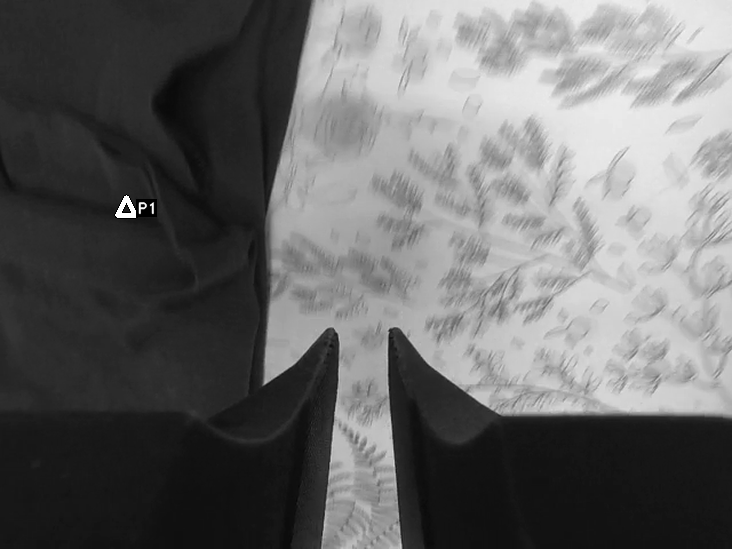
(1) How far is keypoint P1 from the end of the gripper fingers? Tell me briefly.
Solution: About 12.5 centimeters from keypoint P1.
